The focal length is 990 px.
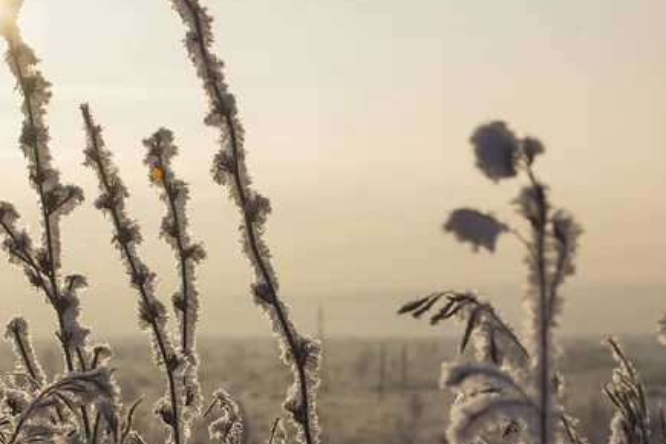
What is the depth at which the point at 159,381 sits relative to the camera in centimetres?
7167

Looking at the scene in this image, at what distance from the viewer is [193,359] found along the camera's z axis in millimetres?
4462

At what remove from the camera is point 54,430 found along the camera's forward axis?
3.21m

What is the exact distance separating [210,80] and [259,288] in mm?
946

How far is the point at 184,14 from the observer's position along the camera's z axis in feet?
13.7

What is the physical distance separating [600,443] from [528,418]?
146 ft

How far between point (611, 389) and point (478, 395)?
33 centimetres

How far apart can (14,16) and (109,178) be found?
32.5 inches

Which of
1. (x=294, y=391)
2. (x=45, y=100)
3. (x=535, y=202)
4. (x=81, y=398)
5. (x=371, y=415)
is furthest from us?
(x=371, y=415)

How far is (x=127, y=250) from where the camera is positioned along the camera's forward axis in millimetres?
4371

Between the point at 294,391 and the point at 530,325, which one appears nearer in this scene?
the point at 530,325

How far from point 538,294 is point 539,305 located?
1.2 inches

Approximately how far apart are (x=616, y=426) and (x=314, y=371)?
5.22 ft

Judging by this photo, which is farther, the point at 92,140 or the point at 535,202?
the point at 92,140

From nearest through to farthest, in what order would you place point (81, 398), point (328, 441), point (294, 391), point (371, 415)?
point (81, 398) → point (294, 391) → point (328, 441) → point (371, 415)

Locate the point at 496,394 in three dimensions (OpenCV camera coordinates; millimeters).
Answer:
(396, 417, 2409)

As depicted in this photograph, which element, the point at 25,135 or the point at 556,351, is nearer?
the point at 556,351

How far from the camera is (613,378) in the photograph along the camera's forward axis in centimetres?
241

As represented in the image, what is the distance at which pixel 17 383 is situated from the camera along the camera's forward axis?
4.83 metres

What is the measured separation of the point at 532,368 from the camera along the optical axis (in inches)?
84.4

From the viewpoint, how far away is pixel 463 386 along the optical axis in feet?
7.35

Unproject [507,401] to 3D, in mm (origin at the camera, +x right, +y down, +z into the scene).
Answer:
(374, 386, 2133)

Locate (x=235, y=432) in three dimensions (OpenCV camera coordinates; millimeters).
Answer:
(-441, 949, 4427)
